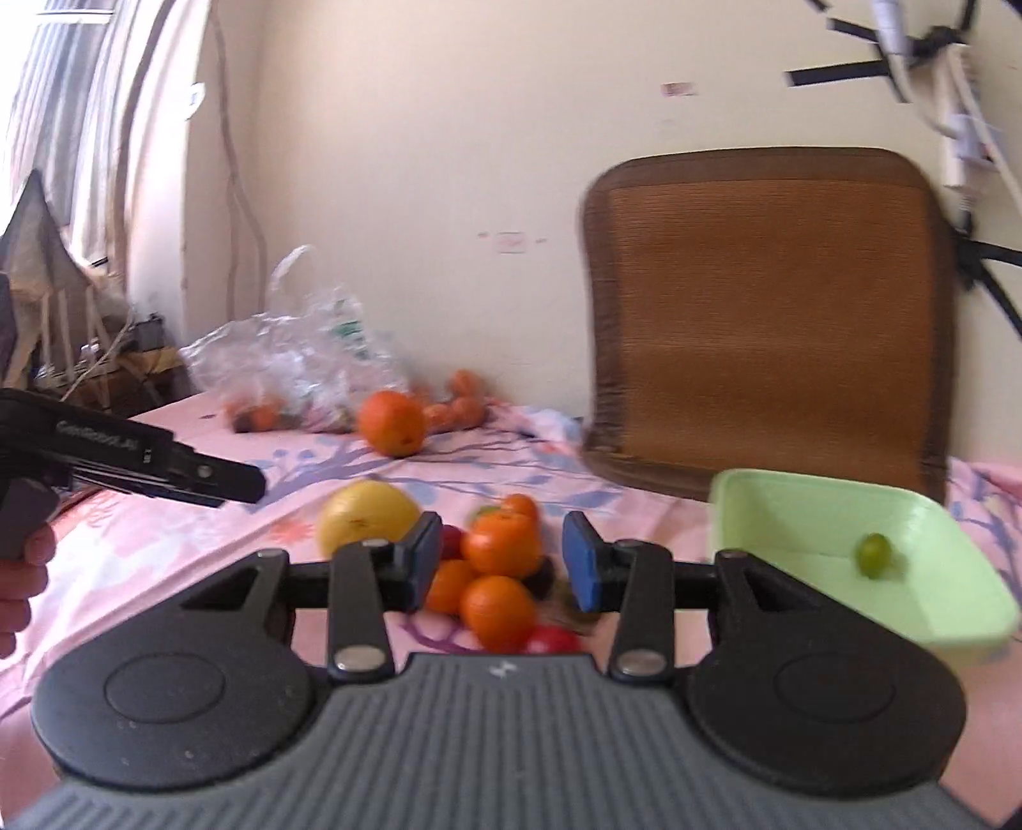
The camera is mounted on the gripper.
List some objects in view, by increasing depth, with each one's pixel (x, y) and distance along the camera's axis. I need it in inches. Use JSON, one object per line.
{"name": "red fruit", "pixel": [545, 639], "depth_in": 7.2}
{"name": "orange fruit", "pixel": [501, 613], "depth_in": 7.6}
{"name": "orange fruit", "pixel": [499, 542], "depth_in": 8.7}
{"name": "small green fruit", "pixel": [874, 554], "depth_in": 8.8}
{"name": "orange fruit", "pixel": [451, 578], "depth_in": 8.9}
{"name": "yellow fruit", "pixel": [361, 510], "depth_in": 9.1}
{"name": "orange fruit", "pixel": [520, 503], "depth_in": 12.1}
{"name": "brown mesh chair", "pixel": [783, 309], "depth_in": 14.7}
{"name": "orange fruit", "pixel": [392, 423], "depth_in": 16.9}
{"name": "orange fruit", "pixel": [266, 416], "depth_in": 19.7}
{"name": "orange fruit", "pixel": [439, 417], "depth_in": 20.7}
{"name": "clear plastic bag", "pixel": [310, 364], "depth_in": 21.1}
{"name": "orange fruit", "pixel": [467, 412], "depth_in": 21.7}
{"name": "orange fruit", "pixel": [421, 393], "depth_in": 21.8}
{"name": "orange fruit", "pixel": [465, 383], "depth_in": 22.2}

